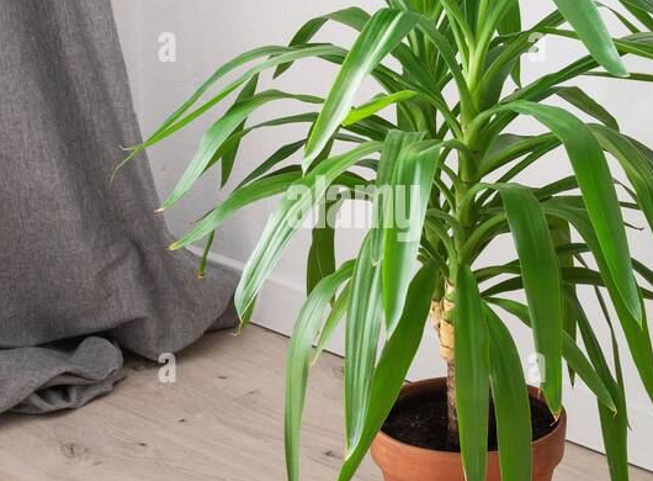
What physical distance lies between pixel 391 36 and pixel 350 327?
12.6 inches

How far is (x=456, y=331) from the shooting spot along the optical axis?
1.68m

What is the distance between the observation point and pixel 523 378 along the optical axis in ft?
5.54

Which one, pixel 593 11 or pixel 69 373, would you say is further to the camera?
pixel 69 373

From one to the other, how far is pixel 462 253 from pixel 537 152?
150 mm

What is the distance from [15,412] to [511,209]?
3.97ft

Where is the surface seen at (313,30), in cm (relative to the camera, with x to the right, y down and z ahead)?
(-2, -27, 189)

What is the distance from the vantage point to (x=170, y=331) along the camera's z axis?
8.89 feet

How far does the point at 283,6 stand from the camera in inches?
103

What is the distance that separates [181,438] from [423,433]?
0.61 meters

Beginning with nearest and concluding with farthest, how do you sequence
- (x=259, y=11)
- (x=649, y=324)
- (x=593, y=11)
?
(x=593, y=11), (x=649, y=324), (x=259, y=11)

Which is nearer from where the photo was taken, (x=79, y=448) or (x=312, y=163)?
(x=312, y=163)

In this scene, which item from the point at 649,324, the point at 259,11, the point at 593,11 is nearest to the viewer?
the point at 593,11

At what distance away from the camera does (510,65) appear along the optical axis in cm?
186

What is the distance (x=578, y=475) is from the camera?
88.8 inches

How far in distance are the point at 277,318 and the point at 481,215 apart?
3.54 feet

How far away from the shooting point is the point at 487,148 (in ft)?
5.83

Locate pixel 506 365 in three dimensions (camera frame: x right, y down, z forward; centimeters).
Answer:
(21, 14, 170)

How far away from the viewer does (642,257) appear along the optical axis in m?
2.19

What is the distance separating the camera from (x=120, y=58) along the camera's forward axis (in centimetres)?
261

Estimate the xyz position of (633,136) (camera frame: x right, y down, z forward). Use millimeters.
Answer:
(452, -153, 2187)

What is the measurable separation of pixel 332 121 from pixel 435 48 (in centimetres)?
27
